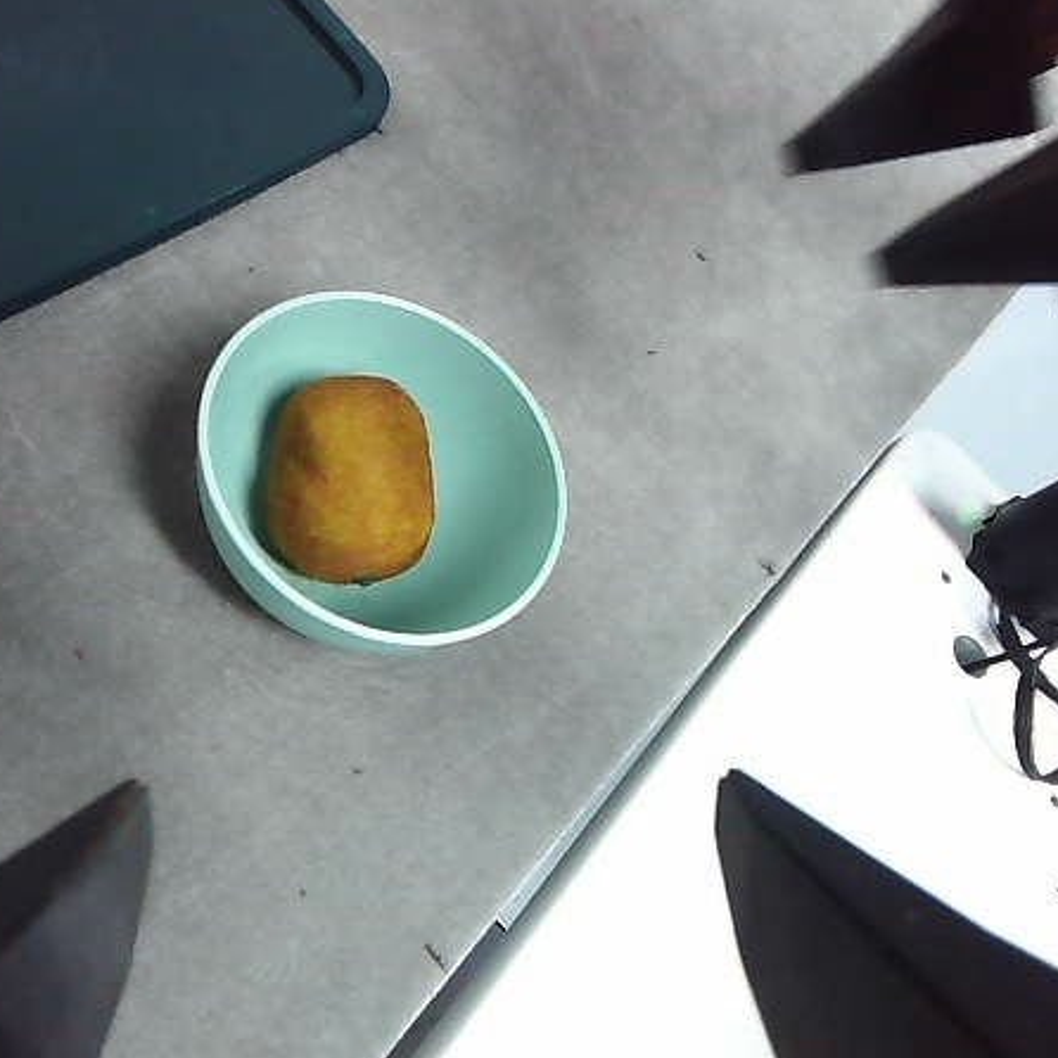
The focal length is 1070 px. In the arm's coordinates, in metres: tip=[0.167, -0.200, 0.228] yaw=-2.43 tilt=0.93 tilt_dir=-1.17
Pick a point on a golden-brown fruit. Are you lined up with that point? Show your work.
Golden-brown fruit: at (349, 480)
Where the gripper would land if lowered vertically: (160, 1011)
Gap right in the picture ≈ 0.034 m
Gap up in the picture ≈ 0.150 m
Picture right, in the arm's axes = (cos(yaw), sin(yaw)) = (cos(-2.43), sin(-2.43)) = (-0.757, -0.653)
Picture up, in the arm's axes = (-sin(yaw), cos(yaw)) = (0.653, -0.757)
Move = gap right * picture right + gap up * picture up = 0.034 * (-0.757, -0.653) + 0.150 * (0.653, -0.757) = (0.072, -0.136) m
Target = tip + move = (0.167, -0.200) + (0.072, -0.136) = (0.239, -0.336) m
Distance to move = sqrt(0.072^2 + (-0.136)^2) = 0.154 m
Lined up (within 0.02 m)? 0.154 >= 0.02, so no
